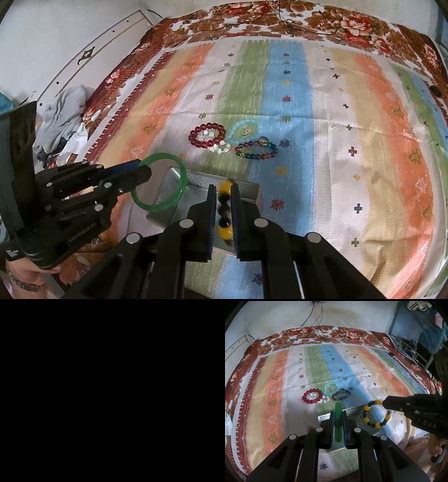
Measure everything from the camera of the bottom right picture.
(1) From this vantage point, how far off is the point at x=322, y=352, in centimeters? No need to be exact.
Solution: 52
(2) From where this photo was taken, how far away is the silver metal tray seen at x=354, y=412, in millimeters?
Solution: 255
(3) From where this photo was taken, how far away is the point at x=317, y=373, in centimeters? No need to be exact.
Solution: 39
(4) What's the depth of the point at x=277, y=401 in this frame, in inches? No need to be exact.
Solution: 10
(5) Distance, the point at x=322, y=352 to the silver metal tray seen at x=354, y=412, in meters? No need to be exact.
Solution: 0.45
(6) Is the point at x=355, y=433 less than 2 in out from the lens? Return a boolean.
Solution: false
